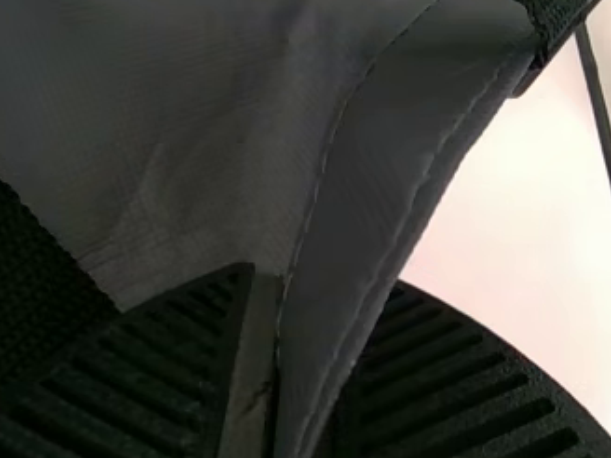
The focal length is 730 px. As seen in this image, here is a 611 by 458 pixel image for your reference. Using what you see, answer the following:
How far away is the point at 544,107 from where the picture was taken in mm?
522

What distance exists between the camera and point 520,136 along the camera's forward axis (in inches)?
19.82

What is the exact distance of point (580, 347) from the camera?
503 millimetres

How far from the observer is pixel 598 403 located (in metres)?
0.505

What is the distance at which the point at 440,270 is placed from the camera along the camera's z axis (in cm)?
44.5
